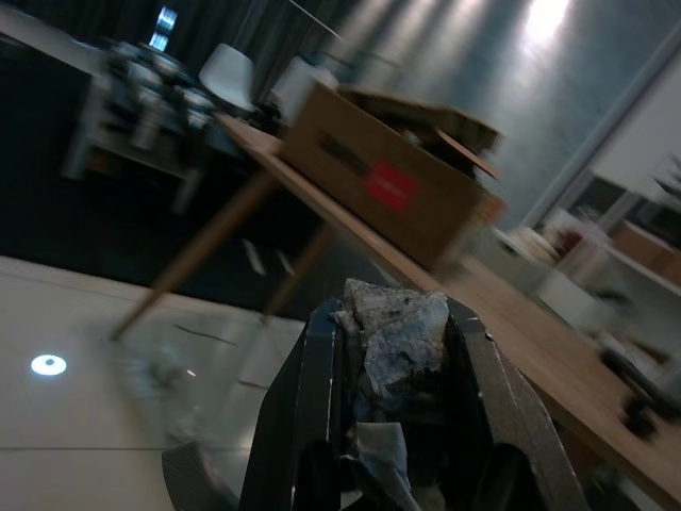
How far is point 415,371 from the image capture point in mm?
83

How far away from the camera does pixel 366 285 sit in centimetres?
9.8

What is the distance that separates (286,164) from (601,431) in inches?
30.83

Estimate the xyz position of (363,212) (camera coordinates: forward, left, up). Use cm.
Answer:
(93.0, -4.1, 9.0)

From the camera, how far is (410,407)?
8.1 centimetres

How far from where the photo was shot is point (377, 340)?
0.281ft

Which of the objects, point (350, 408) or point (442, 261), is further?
point (442, 261)

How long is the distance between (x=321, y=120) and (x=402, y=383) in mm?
932

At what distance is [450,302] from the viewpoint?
94 millimetres

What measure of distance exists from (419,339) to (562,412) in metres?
0.63

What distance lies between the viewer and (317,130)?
0.96 meters

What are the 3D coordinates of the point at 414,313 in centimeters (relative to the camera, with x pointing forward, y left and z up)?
(8.9, -1.4, -1.2)

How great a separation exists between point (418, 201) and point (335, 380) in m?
0.83

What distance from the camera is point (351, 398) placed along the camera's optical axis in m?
0.08

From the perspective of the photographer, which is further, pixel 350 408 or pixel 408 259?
pixel 408 259

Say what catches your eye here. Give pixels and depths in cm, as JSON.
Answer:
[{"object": "cardboard box", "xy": [387, 176], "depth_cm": 89.7}]

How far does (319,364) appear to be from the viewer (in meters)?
0.08
